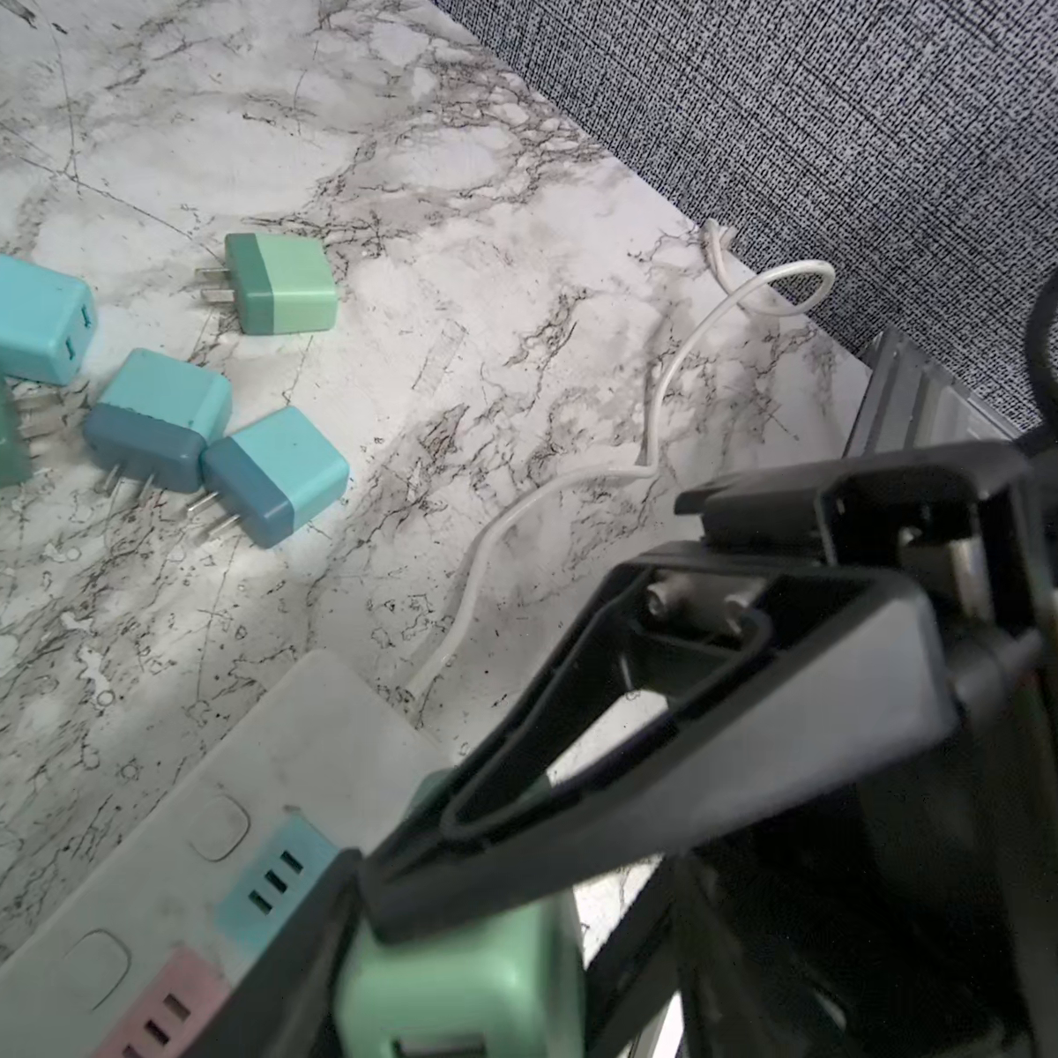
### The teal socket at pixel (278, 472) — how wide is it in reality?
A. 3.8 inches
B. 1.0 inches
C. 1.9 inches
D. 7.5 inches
C

